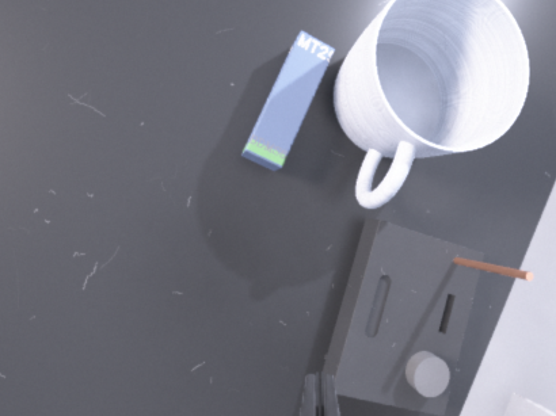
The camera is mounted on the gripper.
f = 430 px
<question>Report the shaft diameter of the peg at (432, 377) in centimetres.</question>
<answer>2.6cm</answer>
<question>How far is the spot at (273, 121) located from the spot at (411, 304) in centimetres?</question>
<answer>15.3cm</answer>
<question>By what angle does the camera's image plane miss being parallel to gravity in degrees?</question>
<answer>80°</answer>
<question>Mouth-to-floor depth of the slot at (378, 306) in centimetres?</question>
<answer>0.3cm</answer>
